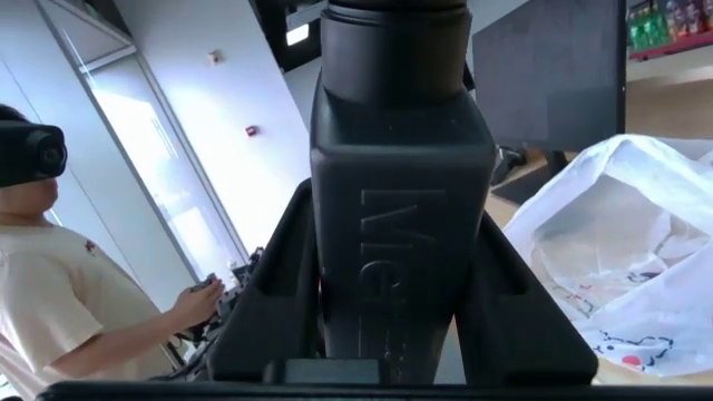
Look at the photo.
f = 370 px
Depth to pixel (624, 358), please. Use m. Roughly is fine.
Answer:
Approximately 0.34 metres.
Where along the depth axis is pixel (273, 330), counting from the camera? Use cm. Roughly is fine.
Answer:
Maybe 7 centimetres.
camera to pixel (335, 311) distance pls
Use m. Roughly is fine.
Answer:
It's about 0.09 metres away.
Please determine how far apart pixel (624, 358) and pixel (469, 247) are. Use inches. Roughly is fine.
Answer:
Looks like 15 inches.
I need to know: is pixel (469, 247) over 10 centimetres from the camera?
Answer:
No.
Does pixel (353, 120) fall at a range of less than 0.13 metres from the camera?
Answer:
Yes.
